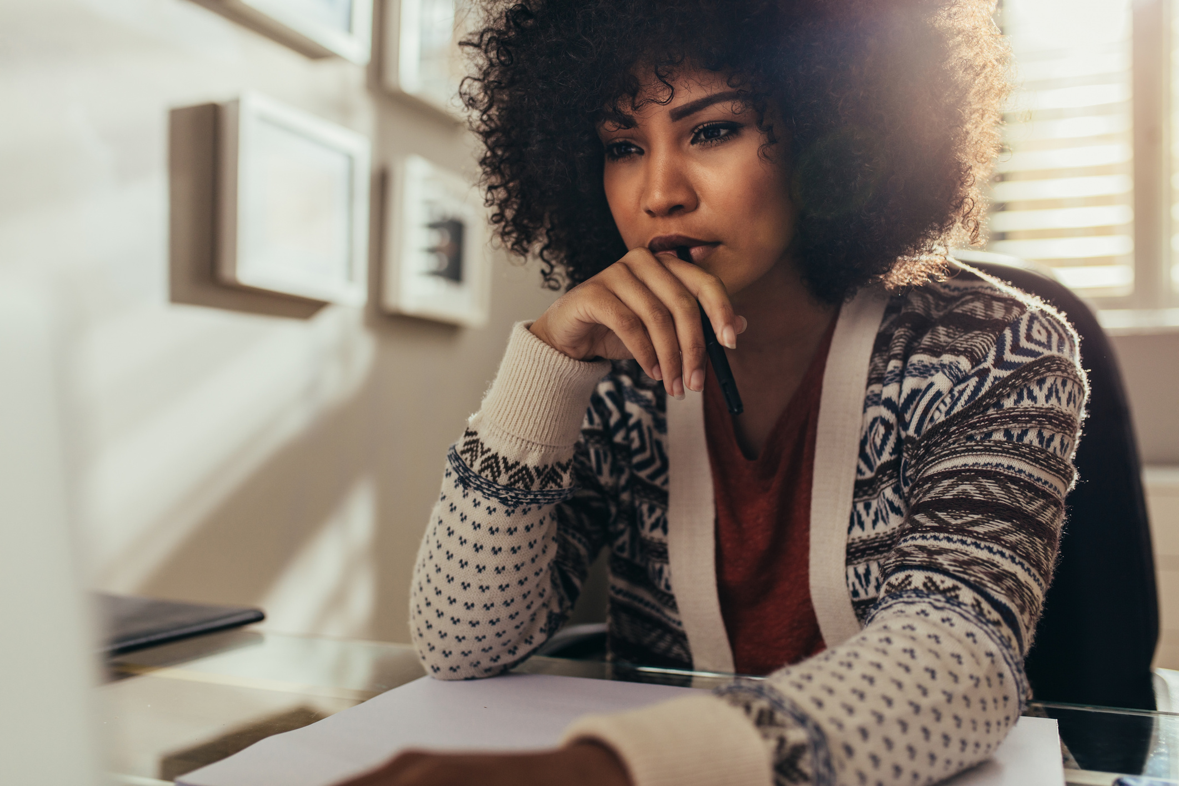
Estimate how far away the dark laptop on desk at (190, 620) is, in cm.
81.6
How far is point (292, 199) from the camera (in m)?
1.263
